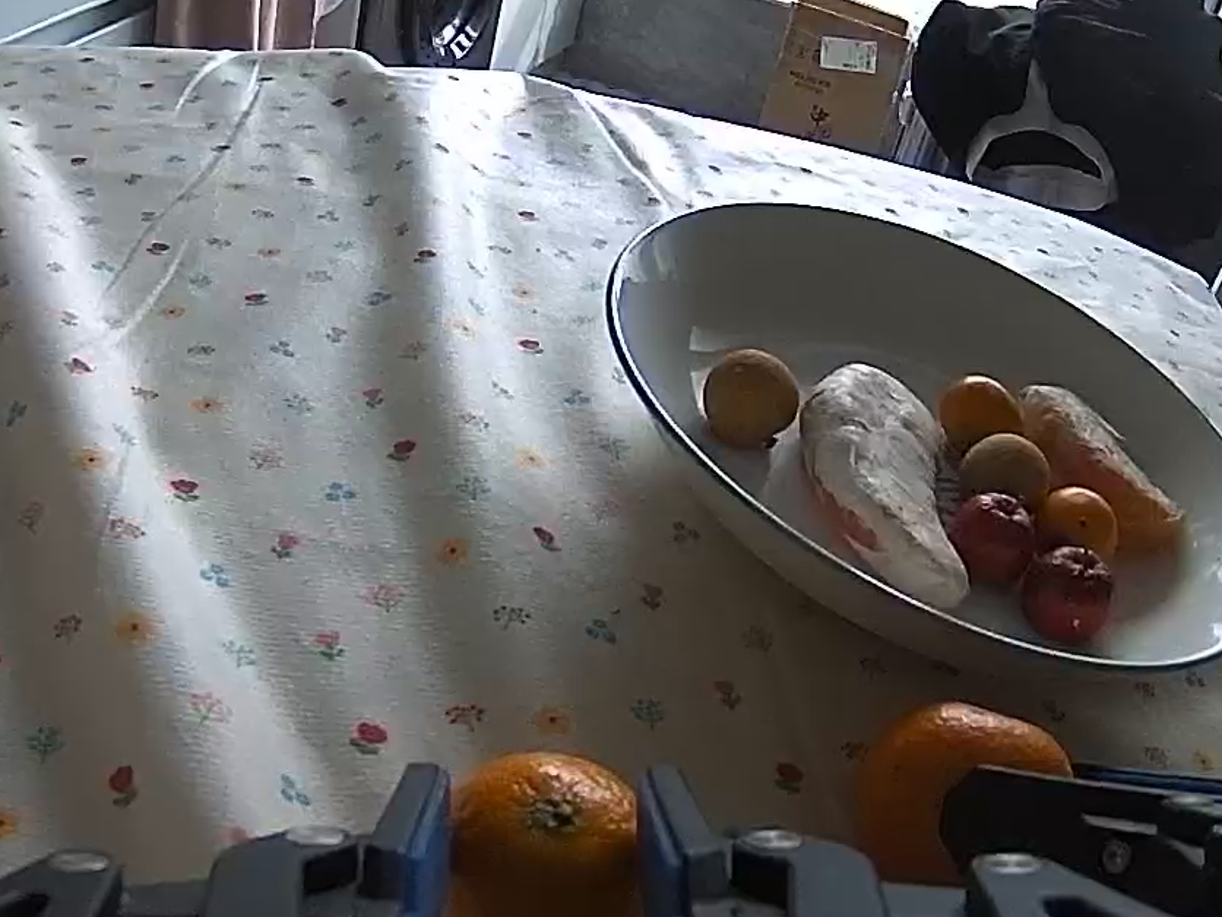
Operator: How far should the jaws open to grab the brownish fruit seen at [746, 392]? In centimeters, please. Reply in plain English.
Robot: Roughly 2.7 cm.
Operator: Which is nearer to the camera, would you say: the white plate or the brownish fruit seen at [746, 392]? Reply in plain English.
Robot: The brownish fruit is closest.
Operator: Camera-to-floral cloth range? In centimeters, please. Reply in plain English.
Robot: Somewhere near 24.2 cm.
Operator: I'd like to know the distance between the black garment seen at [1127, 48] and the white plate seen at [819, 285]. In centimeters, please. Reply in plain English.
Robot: Straight line: 100.9 cm.
